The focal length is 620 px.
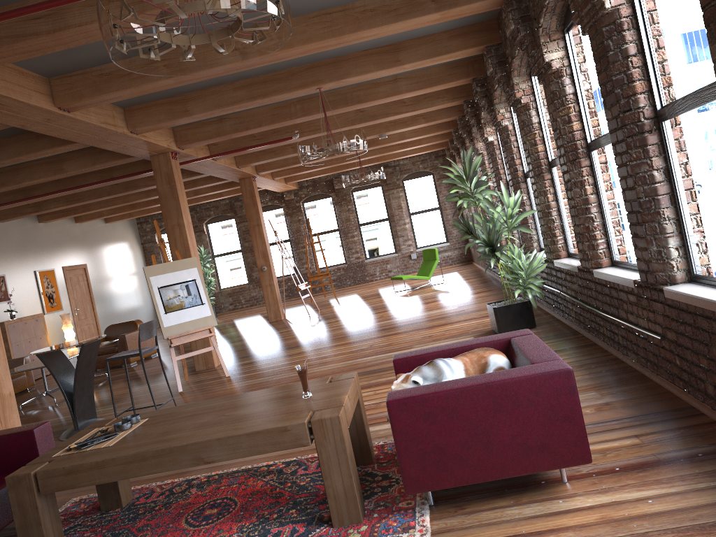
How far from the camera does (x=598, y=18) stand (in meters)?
3.87

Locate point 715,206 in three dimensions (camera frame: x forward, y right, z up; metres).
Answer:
(3.24, 1.87, 0.17)

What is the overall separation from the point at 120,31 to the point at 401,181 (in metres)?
15.3

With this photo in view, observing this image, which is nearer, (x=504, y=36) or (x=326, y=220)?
(x=504, y=36)

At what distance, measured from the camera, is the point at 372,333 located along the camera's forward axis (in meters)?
8.70

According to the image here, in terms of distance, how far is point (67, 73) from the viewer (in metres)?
5.68

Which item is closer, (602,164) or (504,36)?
(602,164)

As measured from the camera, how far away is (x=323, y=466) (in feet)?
9.78

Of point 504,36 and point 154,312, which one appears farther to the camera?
point 154,312

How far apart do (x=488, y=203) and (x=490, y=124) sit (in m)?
3.31

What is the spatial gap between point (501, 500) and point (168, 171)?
22.8 ft

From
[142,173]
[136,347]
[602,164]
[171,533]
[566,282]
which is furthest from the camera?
[136,347]

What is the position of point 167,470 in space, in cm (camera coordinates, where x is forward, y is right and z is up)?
(305, -94, -114)

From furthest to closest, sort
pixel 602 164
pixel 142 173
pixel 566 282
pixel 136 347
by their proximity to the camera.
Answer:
pixel 136 347 → pixel 142 173 → pixel 566 282 → pixel 602 164

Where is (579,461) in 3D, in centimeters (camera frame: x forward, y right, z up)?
(278, 99, -99)

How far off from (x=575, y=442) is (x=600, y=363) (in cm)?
229

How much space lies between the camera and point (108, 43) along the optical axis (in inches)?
97.4

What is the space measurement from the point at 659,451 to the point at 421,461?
1247 millimetres

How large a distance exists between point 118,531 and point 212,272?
14.5m

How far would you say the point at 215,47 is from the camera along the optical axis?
3.04 metres

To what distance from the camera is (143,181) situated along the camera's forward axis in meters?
11.7

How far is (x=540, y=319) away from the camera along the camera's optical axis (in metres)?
7.14

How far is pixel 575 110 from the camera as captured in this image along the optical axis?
203 inches
